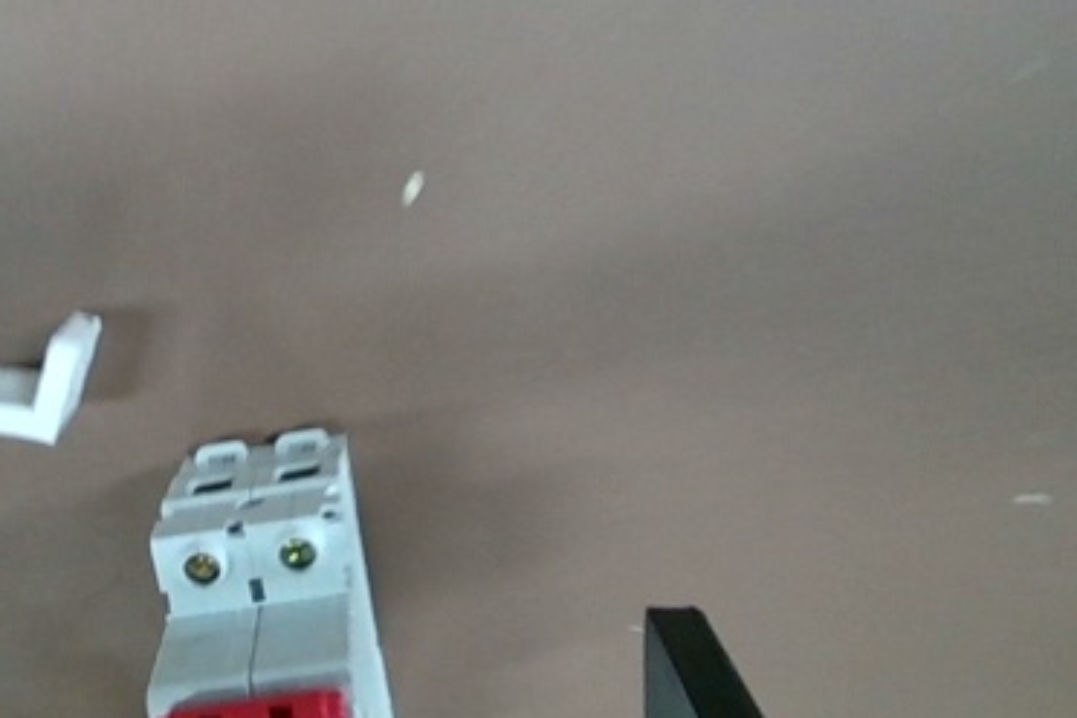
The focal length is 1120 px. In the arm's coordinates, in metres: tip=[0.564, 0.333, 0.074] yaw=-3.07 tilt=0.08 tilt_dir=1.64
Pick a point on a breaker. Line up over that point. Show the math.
Breaker: at (273, 687)
Spot straight below the gripper: (328, 493)
Gap right in the image ≈ -0.009 m
Gap up in the image ≈ -0.021 m
Image right, in the arm's axes = (cos(yaw), sin(yaw)) = (cos(-3.07), sin(-3.07)) = (-0.997, -0.072)
Image up, in the arm's axes = (-sin(yaw), cos(yaw)) = (0.072, -0.997)
Move = gap right × image right + gap up × image up = -0.009 × (-0.997, -0.072) + (-0.021) × (0.072, -0.997) = (0.007, 0.022) m
Goal = tip + move = (0.564, 0.333) + (0.007, 0.022) = (0.571, 0.355) m
Length of the move = √(0.007² + 0.022²) = 0.023 m
Already lined up (within 0.02 m)? 0.023 ≥ 0.02, so no
